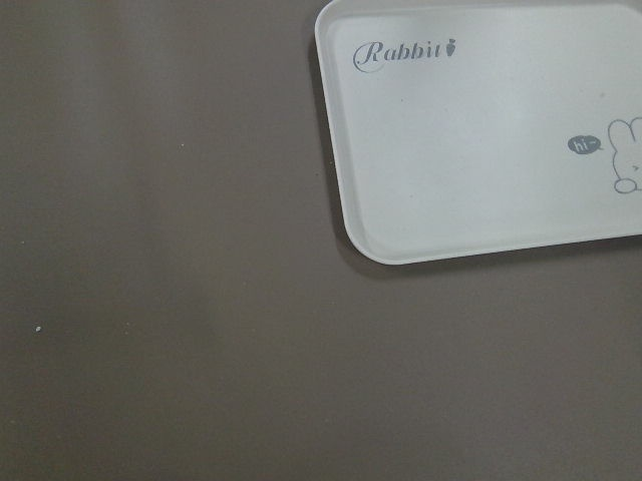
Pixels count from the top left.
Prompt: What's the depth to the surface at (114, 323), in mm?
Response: 305 millimeters.

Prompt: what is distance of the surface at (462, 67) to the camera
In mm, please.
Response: 377 millimeters.

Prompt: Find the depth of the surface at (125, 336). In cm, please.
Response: 30.4 centimeters.

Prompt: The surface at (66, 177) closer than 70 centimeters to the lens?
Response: Yes.

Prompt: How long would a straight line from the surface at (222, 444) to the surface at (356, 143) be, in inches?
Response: 9.0 inches.

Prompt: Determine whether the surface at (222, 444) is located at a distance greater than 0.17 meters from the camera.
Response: Yes.

